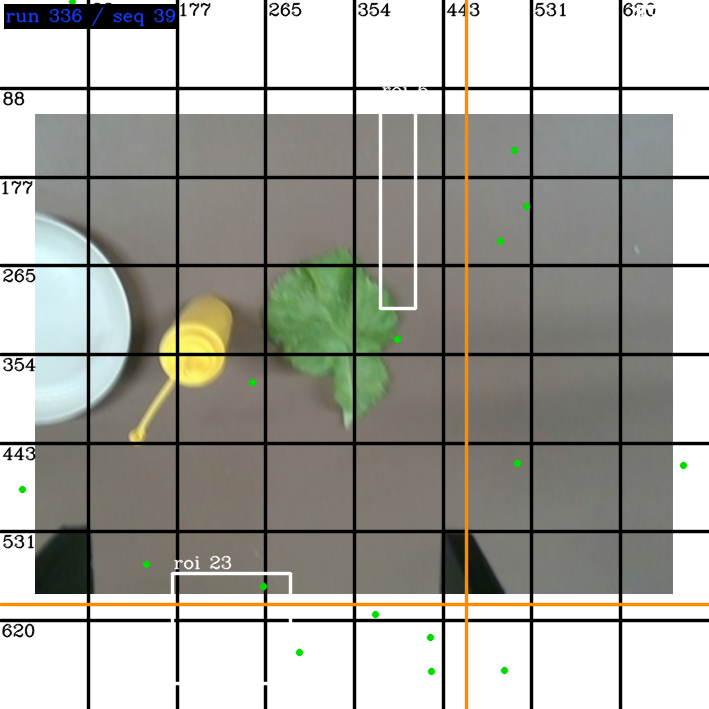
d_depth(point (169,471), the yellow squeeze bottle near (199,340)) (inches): 6.9
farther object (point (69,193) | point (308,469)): point (308,469)
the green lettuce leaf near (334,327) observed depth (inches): 21.6
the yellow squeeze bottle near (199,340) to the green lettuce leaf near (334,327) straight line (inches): 6.1
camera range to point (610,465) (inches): 25.1
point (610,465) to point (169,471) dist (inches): 17.8
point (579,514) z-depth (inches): 25.6
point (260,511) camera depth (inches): 24.4
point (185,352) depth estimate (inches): 16.6
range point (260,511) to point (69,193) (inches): 14.3
